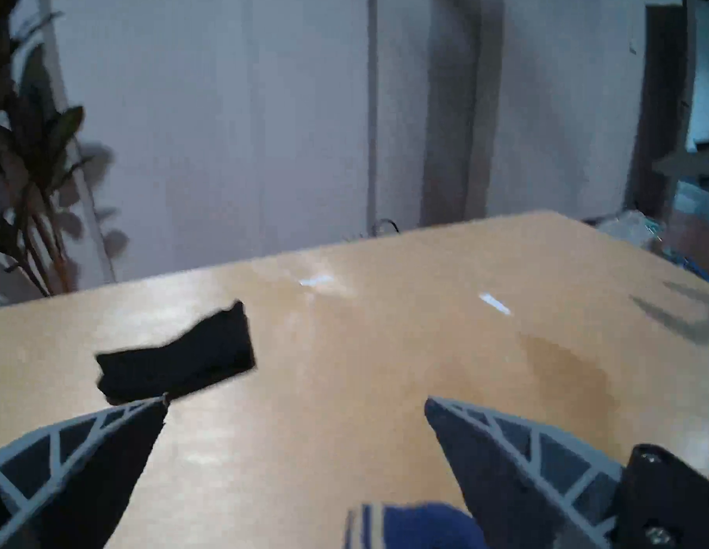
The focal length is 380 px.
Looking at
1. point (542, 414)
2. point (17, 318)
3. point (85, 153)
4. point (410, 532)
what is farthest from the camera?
point (85, 153)

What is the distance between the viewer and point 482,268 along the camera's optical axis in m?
0.535

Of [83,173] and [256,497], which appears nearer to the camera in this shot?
[256,497]

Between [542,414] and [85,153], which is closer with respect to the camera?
[542,414]

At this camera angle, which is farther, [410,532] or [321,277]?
[321,277]

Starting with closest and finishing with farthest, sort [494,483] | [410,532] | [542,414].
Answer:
[494,483] < [410,532] < [542,414]

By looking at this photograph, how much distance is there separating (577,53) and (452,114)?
87.6cm

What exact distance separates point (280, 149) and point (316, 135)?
0.585 ft

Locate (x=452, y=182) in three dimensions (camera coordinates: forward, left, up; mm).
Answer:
(2393, -608, 564)

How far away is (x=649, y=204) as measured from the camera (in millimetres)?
3466

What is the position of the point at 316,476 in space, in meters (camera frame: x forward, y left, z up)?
(0.245, 0.024, -0.138)

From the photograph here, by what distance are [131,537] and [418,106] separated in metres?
2.236

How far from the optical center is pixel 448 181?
7.801 ft

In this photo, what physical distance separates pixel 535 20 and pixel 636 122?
1.707m

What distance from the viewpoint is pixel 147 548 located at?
188mm

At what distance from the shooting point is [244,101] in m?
1.667

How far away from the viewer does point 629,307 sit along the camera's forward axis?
451 mm

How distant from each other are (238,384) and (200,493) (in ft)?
0.355

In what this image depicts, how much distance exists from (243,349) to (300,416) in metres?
0.087

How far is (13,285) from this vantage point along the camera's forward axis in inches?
51.94

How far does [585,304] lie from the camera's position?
45.5 cm

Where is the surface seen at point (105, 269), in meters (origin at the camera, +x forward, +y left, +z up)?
(1.567, 1.127, 0.035)

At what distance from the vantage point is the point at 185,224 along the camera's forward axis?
1.769 m
